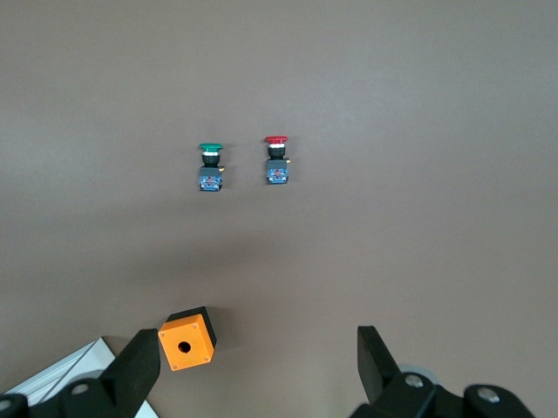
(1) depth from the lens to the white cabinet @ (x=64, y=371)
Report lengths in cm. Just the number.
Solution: 57.1
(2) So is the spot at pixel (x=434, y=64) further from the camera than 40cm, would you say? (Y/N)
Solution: Y.
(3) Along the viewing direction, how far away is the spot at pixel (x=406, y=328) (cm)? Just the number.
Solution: 64.1
